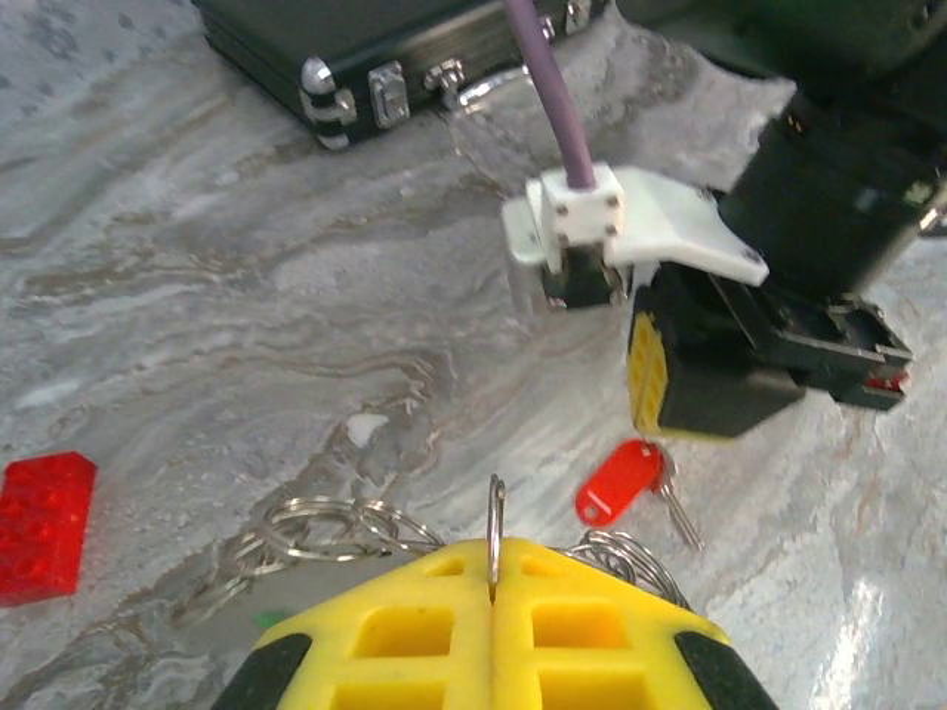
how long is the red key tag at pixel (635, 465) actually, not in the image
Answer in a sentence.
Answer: It comes to about 50 mm.
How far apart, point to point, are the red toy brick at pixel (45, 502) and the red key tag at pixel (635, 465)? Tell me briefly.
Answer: 273 mm or so.
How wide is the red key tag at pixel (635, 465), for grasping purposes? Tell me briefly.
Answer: Looks like 22 mm.
